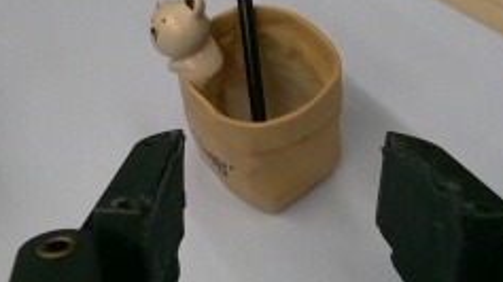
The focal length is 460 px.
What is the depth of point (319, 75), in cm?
22.2
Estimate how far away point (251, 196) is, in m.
0.232
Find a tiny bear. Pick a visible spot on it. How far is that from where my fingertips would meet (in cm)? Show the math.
Where the fingertips would meet: pixel (273, 158), depth ≈ 11.2 cm
Tiny bear: pixel (183, 41), depth ≈ 19.5 cm
Forward = object depth - fingertip depth = 19.5 - 11.2 = 8.3 cm
Right of the fingertips ≈ -3.1 cm
Down from the fingertips ≈ -4.5 cm
Straight-line distance = √(forward² + right² + down²) = √(8.3² + (-3.1)² + (-4.5)²) = 9.9 cm
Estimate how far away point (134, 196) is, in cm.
7.4
